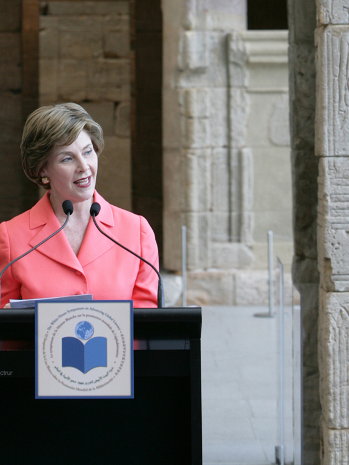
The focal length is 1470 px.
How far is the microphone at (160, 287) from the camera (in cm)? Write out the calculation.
Edges: (91, 204), (164, 300)
Physical size parallel to the image plane ~ 41.4 cm
Size in the image = sqrt((164 - 91)**2 + (300 - 204)**2) = 121 px
Depth = focal length * physical size / size in the image = 1470 * 41.4 / 121 = 503.0 cm
